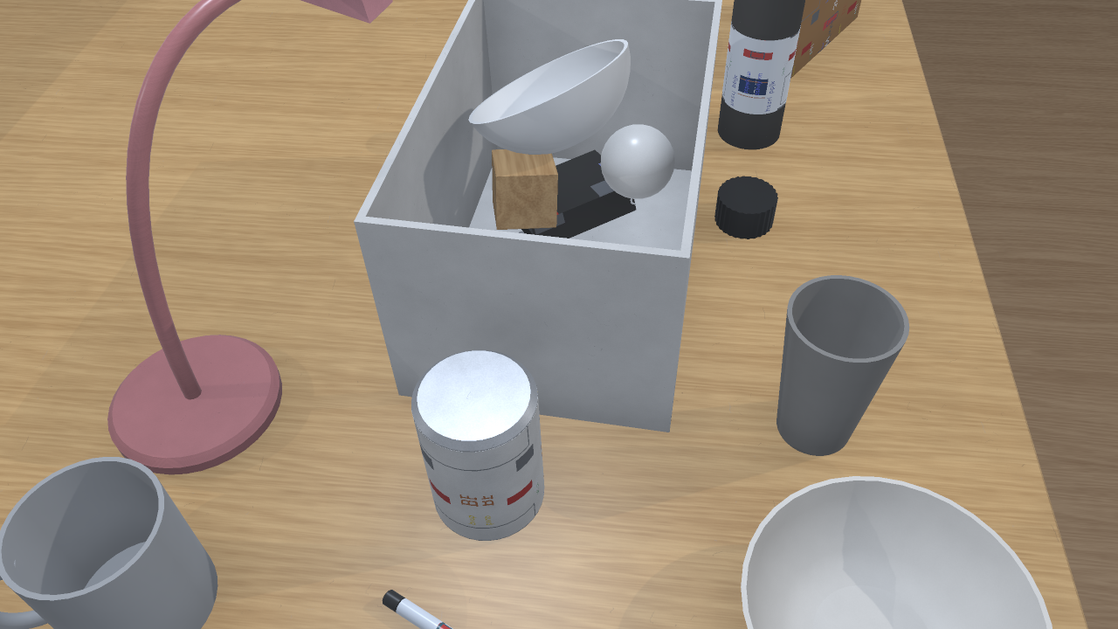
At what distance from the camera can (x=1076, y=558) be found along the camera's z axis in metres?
1.49

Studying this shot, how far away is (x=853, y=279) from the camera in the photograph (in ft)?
1.84

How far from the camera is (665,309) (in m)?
0.53

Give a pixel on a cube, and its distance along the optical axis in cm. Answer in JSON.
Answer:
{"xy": [524, 190], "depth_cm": 65.1}

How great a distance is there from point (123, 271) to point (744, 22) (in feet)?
1.87

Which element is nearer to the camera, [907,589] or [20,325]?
[907,589]

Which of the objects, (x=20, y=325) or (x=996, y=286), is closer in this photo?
(x=20, y=325)

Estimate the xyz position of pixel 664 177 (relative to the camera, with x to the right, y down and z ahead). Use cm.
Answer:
(7.9, -10.3, 66.3)

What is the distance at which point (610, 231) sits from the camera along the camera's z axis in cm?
76.4

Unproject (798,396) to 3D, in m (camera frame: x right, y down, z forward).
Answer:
(0.154, 0.052, 0.567)

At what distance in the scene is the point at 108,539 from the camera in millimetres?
553

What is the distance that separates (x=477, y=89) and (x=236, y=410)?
1.070 feet

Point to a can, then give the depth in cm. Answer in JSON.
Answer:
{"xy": [480, 443], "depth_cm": 49.0}

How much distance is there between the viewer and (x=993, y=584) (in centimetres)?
50.7

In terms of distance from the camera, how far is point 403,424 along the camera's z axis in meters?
0.63

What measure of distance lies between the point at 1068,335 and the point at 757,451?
151.8 centimetres

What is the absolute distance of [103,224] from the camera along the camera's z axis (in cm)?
79.1

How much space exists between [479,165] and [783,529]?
0.42 m

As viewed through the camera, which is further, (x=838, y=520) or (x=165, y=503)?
(x=838, y=520)
